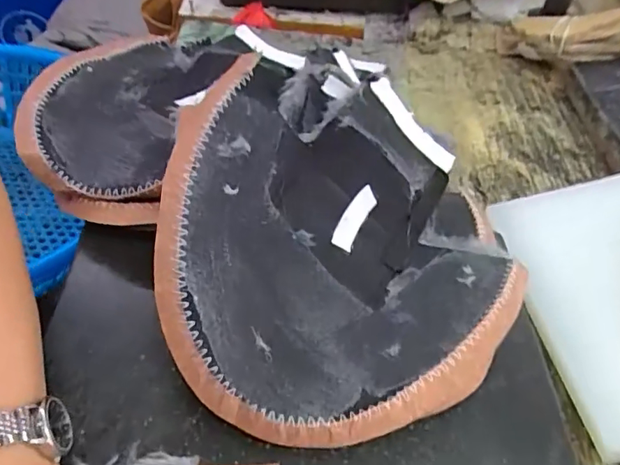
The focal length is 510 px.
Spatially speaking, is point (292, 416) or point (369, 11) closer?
point (292, 416)

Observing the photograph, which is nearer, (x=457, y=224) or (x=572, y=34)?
(x=457, y=224)

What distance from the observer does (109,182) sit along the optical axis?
1.093ft

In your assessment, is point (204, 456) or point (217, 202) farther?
point (217, 202)

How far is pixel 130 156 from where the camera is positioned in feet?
1.142

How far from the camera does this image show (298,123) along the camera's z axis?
34.5 centimetres

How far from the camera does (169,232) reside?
0.914 feet

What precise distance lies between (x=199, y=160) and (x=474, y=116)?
1.178ft

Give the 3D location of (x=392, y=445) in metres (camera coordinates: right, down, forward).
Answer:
(0.044, 0.116, 0.282)

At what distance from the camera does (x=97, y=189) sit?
13.01 inches

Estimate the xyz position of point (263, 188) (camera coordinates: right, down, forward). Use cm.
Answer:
(-2.9, -2.7, 31.2)

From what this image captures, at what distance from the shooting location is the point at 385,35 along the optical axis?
681 millimetres

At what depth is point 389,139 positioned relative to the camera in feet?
1.123

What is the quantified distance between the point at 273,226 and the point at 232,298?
0.052 metres

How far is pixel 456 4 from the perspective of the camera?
2.188ft

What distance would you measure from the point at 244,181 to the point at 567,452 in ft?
0.788

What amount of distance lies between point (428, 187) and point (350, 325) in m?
0.122

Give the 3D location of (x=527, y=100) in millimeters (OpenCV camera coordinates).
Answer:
(242, -147, 585)

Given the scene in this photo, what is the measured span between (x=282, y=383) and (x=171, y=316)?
2.70 inches

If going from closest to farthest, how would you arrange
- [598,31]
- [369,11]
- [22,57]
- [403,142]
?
[403,142] < [598,31] < [369,11] < [22,57]

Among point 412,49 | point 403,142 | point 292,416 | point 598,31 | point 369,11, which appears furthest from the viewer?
point 369,11

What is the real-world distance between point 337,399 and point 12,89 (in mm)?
907

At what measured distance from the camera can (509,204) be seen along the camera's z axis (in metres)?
0.426
